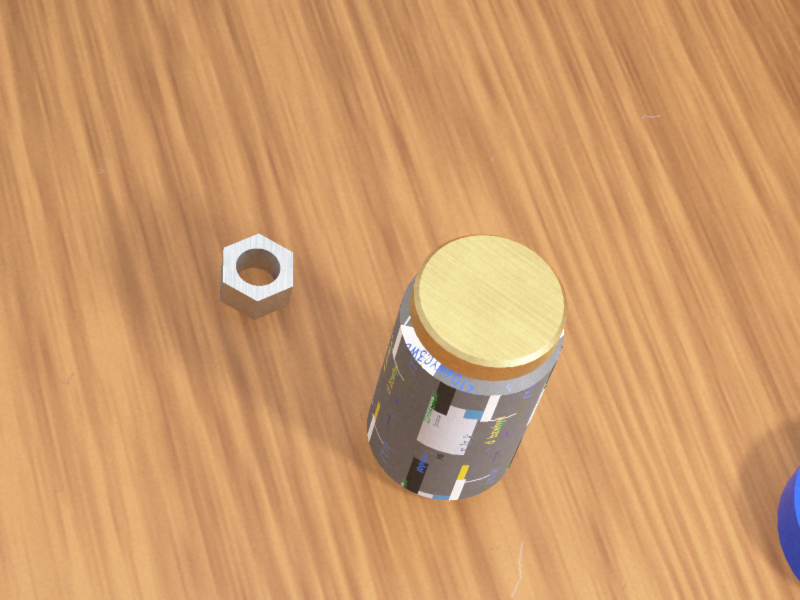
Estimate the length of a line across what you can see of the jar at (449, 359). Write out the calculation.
Real size: about 6.6 cm
Edges: (391, 335), (539, 398)
Size in the image = sqrt((539 - 391)^2 + (398 - 335)^2) = 161 px
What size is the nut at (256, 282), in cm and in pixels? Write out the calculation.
Real size: about 4.0 cm
Edges: (256, 234), (256, 318)
Size in the image = 318 - 234 = 84 px
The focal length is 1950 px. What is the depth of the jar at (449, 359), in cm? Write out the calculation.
Depth = focal length * real size / size in the image = 1950 * 6.6 / 161 = 79.9 cm
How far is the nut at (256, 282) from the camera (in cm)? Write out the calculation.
Depth = focal length * real size / size in the image = 1950 * 4.0 / 84 = 92.9 cm
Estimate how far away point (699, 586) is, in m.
0.864
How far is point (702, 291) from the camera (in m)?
0.949
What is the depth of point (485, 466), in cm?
83.8
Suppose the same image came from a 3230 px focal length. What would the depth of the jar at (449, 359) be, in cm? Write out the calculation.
Depth = focal length * real size / size in the image = 3230 * 6.6 / 161 = 132.4 cm
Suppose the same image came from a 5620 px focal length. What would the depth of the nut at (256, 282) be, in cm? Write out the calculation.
Depth = focal length * real size / size in the image = 5620 * 4.0 / 84 = 267.6 cm
